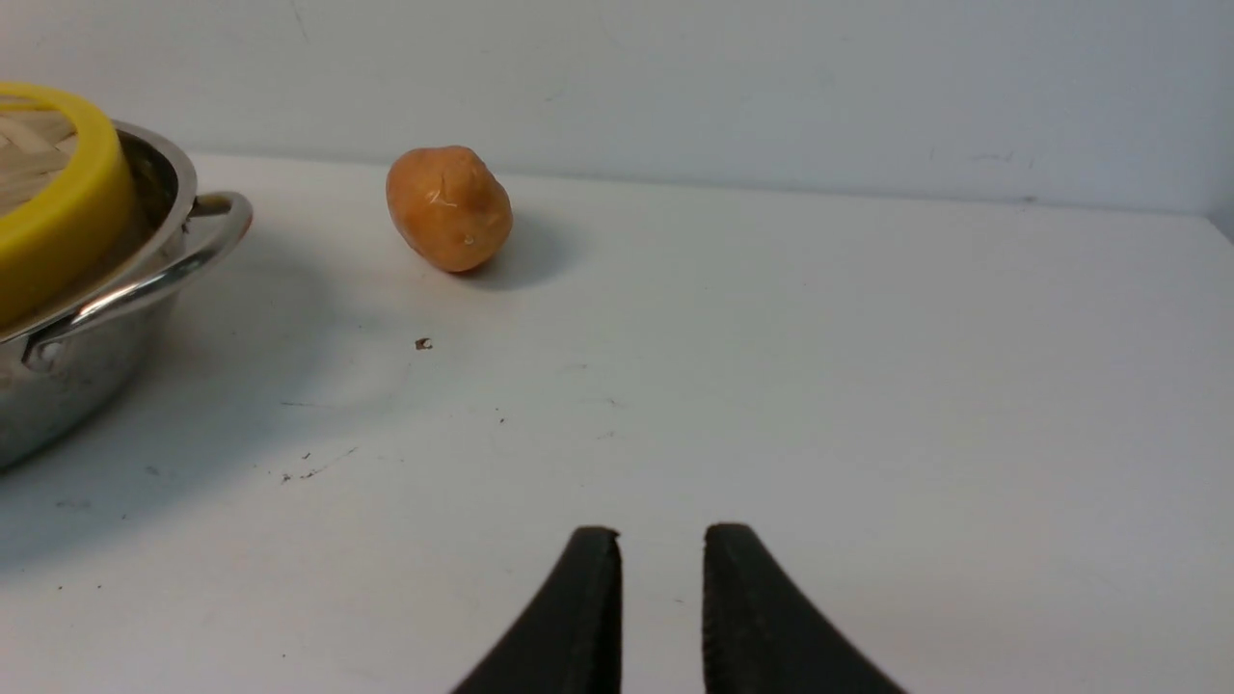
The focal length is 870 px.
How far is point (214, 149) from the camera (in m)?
0.622
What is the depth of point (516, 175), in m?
0.594
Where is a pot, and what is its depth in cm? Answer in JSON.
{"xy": [74, 350], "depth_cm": 32.4}
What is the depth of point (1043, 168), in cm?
55.7
